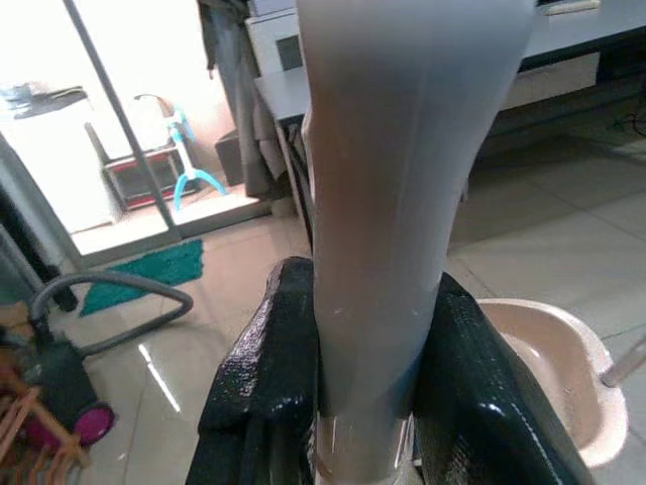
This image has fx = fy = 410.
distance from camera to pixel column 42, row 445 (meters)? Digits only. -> 0.985
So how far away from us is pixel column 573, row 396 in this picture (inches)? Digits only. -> 21.7
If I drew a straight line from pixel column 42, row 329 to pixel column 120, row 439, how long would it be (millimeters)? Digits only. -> 330
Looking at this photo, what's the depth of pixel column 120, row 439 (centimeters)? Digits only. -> 101.5
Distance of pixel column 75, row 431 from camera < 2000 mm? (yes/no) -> Yes.
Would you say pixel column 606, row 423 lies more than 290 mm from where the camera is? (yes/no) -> Yes.
